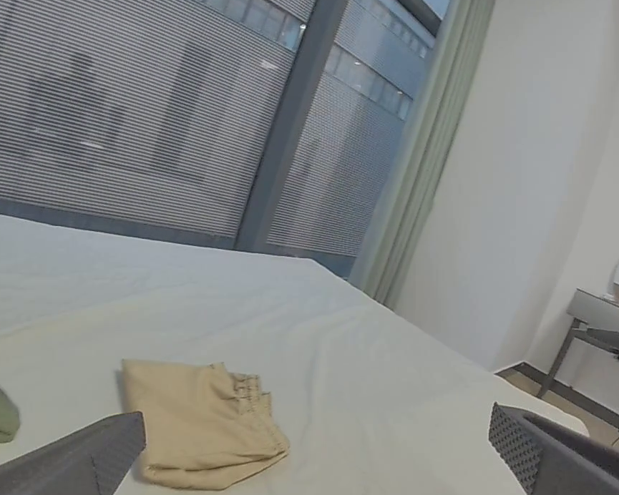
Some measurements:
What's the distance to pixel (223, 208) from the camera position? 172.5 centimeters
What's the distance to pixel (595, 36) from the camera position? 164.3 centimeters
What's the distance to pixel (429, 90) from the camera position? 194.0 centimeters
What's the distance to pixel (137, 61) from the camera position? 123.6 centimeters
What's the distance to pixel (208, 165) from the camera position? 159.8 centimeters
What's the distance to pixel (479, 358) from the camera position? 194.3 centimeters
